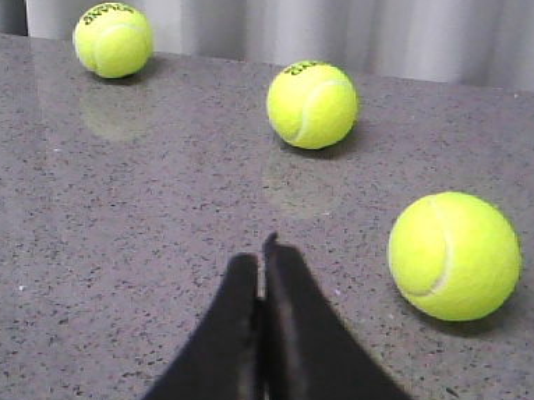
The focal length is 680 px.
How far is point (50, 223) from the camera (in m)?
0.433
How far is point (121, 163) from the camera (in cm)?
49.7
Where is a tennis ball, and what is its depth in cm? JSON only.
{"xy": [455, 254], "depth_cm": 34.4}
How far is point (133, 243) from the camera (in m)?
0.418
